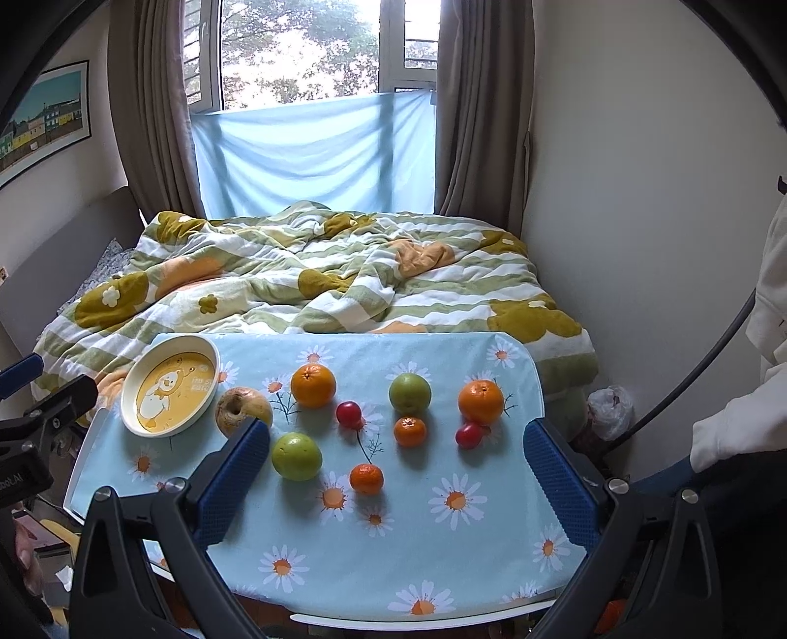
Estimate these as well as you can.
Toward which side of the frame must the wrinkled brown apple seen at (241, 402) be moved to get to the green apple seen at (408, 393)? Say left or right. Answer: right
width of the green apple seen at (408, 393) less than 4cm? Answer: no
